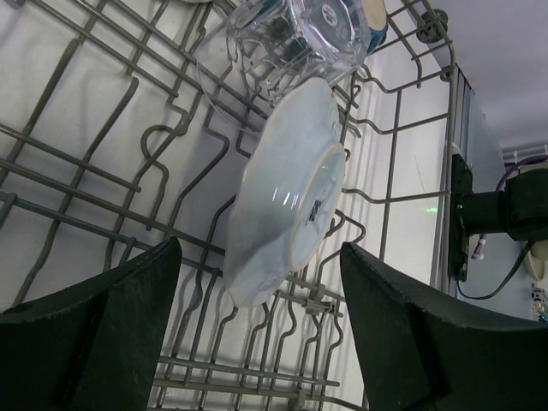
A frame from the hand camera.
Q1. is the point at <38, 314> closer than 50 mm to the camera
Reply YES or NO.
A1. NO

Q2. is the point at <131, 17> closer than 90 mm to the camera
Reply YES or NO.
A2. NO

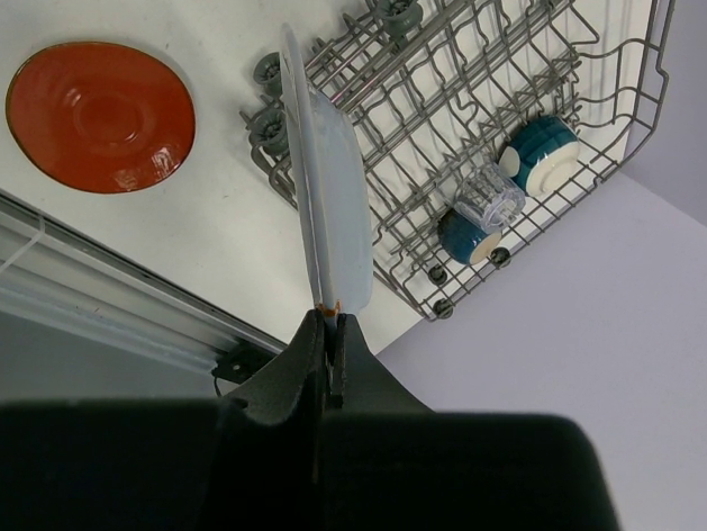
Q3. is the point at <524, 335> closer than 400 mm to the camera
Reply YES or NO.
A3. NO

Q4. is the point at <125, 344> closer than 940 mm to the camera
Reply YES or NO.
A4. YES

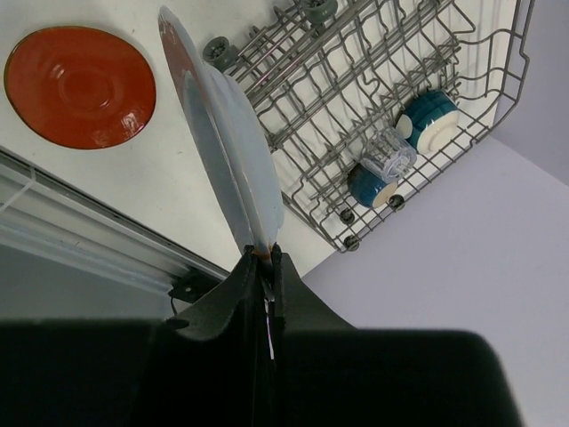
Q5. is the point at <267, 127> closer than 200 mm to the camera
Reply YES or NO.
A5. NO

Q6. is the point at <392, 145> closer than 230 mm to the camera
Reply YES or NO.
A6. NO

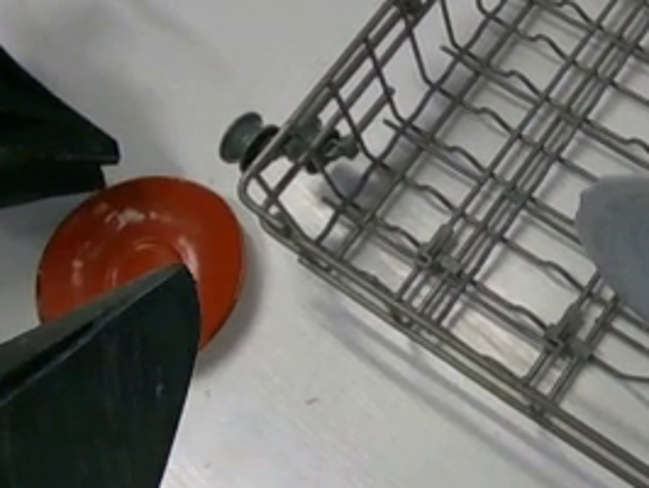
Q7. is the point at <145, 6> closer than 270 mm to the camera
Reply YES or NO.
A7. NO

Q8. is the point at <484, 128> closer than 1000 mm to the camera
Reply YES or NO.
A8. YES

